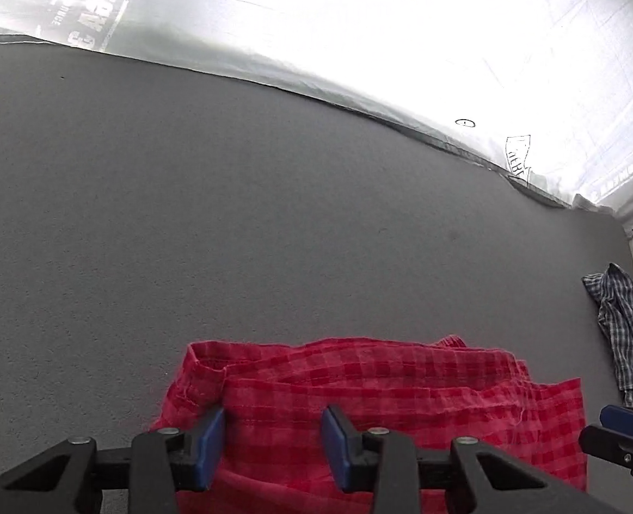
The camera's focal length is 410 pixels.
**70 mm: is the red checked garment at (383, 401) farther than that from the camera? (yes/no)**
Yes.

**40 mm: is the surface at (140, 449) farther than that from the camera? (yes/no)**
Yes.

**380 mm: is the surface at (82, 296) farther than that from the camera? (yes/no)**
No.

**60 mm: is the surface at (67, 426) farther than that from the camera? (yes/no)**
Yes.

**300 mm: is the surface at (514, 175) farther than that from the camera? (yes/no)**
Yes.

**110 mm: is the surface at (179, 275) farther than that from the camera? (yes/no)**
Yes.

